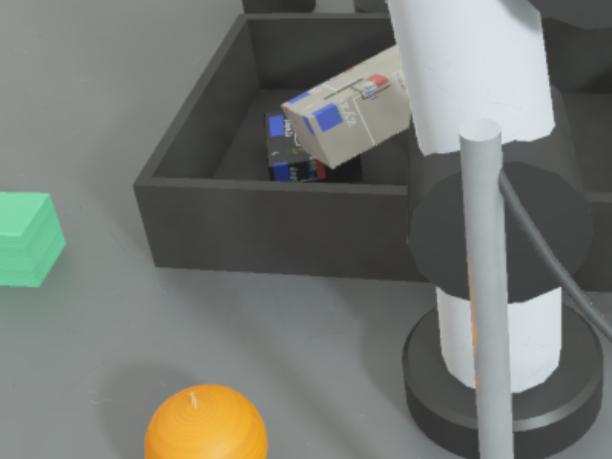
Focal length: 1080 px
**What is the distance between the camera and the cube seen at <13, 238>?**
77.8 cm

**What is the distance between the camera and the point at <293, 145>?**
85.5 cm

**What is the distance between the camera and the point at <195, 174>?**
84.5 cm

**What is the distance between the camera and the point at <422, 387>?**
62.6 cm

**What is the distance between the camera and the point at <52, 313>?**
77.9 cm

**What is the distance between the camera and the point at <548, 2>?**
45.1 cm

